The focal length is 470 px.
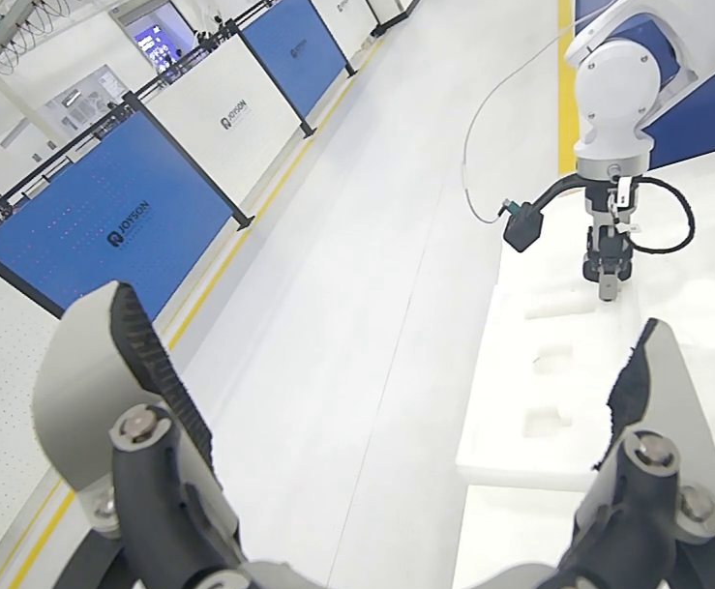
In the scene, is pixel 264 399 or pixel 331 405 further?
pixel 264 399

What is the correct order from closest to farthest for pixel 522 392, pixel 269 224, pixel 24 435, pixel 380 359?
pixel 522 392 → pixel 380 359 → pixel 24 435 → pixel 269 224

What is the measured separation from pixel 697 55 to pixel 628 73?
0.062 metres

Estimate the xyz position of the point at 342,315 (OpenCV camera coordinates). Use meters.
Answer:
(-0.064, 0.097, 2.124)

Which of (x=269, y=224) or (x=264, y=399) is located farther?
(x=269, y=224)

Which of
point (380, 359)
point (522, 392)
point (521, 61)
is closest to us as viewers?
point (522, 392)

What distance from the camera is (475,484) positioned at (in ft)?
1.711

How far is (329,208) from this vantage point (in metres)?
3.073

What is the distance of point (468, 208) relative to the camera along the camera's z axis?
6.982 ft

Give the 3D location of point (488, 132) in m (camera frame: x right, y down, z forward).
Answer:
(0.736, -0.920, 2.561)

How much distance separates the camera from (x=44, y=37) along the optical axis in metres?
6.059

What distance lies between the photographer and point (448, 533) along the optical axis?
3.796 feet

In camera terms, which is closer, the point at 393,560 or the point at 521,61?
the point at 393,560

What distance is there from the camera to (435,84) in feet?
11.753

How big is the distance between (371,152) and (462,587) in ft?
10.495

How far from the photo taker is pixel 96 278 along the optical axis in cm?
281.4

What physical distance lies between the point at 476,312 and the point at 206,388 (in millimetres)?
1458

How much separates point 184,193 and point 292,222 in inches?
32.71

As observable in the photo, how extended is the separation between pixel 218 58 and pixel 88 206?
5.900 feet

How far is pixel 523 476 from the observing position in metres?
0.485

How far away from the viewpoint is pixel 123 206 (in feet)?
9.989

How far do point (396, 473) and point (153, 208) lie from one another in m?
2.605

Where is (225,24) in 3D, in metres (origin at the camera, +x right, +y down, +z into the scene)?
(-1.133, -2.323, 4.064)
